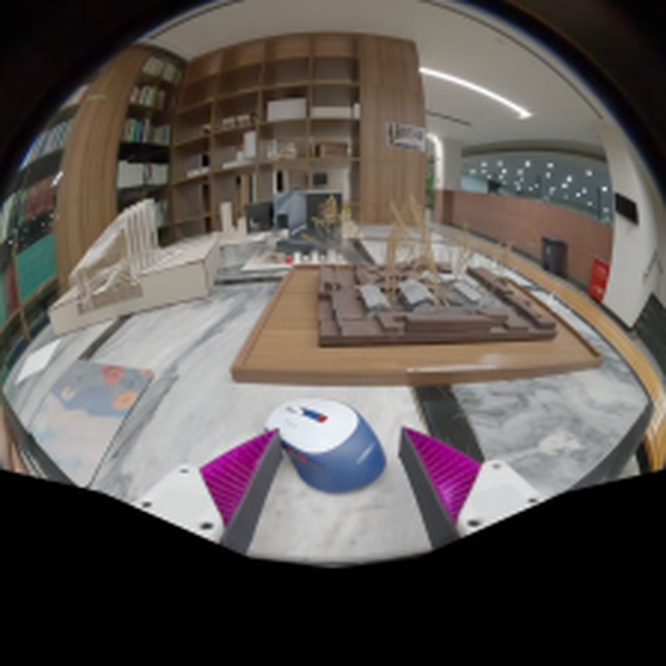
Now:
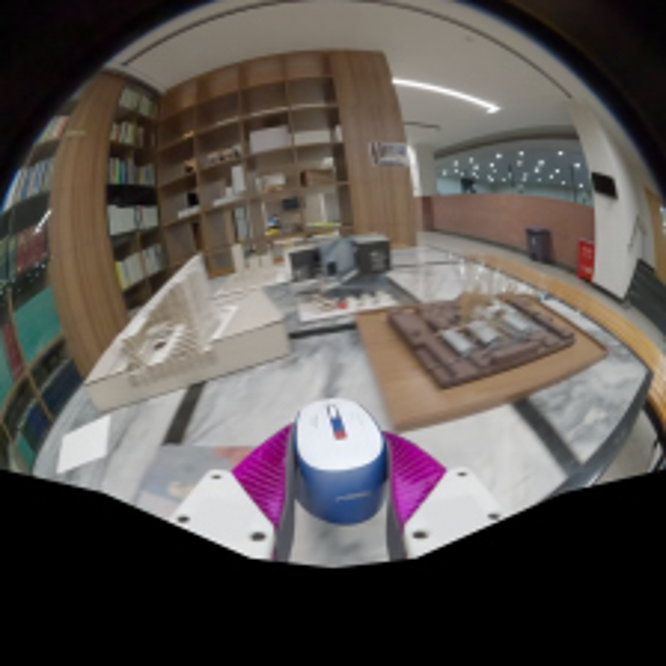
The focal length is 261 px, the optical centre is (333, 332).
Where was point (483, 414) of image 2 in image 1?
[362, 389]
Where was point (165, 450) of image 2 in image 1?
[76, 364]
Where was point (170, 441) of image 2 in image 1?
[83, 357]
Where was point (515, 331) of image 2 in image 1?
[465, 301]
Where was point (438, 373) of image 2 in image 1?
[324, 325]
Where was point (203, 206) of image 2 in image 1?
[213, 168]
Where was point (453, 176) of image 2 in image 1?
[480, 177]
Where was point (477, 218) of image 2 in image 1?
[495, 219]
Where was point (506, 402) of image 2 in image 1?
[409, 384]
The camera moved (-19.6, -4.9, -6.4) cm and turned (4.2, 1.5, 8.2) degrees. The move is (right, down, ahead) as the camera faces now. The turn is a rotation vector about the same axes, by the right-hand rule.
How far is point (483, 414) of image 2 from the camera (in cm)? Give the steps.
Match in image 1: (362, 389)
Lens distortion: too large to triangulate
Depth ≈ 33.8 cm
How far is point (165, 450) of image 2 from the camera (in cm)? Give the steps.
Match in image 1: (76, 364)
Lens distortion: too large to triangulate
Depth ≈ 33.3 cm
